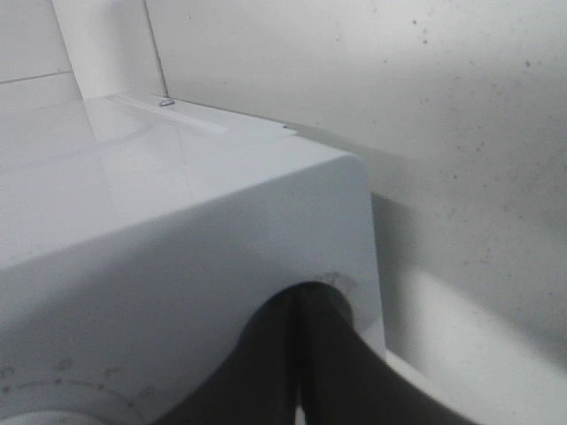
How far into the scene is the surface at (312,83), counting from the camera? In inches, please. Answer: Approximately 6.2 in.
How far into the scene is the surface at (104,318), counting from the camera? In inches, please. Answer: Approximately 3.3 in.
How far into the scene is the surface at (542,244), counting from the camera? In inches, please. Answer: Approximately 3.7 in.
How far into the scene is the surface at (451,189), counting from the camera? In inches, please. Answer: Approximately 4.5 in.
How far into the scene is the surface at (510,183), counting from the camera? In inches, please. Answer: Approximately 3.9 in.
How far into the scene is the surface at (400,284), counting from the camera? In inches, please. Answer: Approximately 5.5 in.
